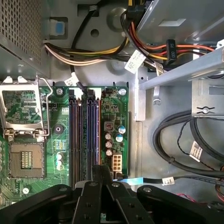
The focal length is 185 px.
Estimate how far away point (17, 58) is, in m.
0.124
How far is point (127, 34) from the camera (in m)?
0.162
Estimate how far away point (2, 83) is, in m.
0.186
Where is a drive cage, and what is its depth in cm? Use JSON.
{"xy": [199, 70], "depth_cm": 9.6}
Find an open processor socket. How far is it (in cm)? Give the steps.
Position in the image: (24, 161)
Edge pixels: (10, 160), (43, 160)
Size in pixels = 43 - 10 = 33 px
Real size ≈ 4.0 cm
Depth = focal length × real size / size in pixels = 185 × 4.0 / 33 = 22.4 cm
